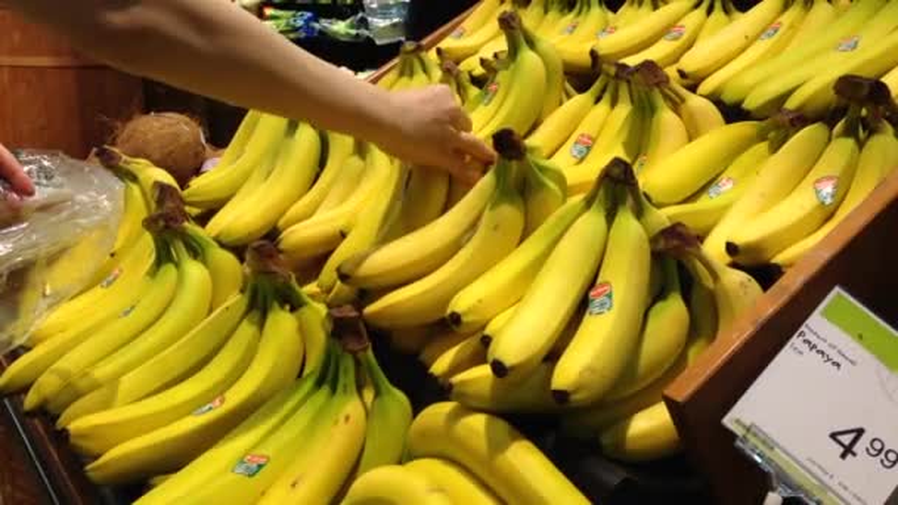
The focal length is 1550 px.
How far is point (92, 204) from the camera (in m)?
1.568
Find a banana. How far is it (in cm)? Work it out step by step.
Position in the image: (607, 315)
Edge pixels: (579, 403), (628, 198)
Size in the image = √((628 − 579)² + (403 − 198)²) = 211 px
True size ≈ 15.2 cm
Depth = focal length × true size ÷ size in the image = 1550 × 15.2 ÷ 211 = 111.7 cm
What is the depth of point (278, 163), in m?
1.625
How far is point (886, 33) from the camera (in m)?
1.429
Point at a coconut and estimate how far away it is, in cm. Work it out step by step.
Position in the image: (164, 142)
Edge pixels: (120, 129), (204, 155)
Size in the image = √((204 − 120)² + (155 − 129)²) = 88 px
True size ≈ 11.6 cm
Depth = focal length × true size ÷ size in the image = 1550 × 11.6 ÷ 88 = 204.3 cm
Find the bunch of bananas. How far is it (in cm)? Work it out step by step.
Position in the image: (624, 123)
Edge pixels: (530, 146), (708, 101)
Size in the image = √((708 − 530)² + (146 − 101)²) = 184 px
True size ≈ 16.9 cm
Depth = focal length × true size ÷ size in the image = 1550 × 16.9 ÷ 184 = 142.4 cm
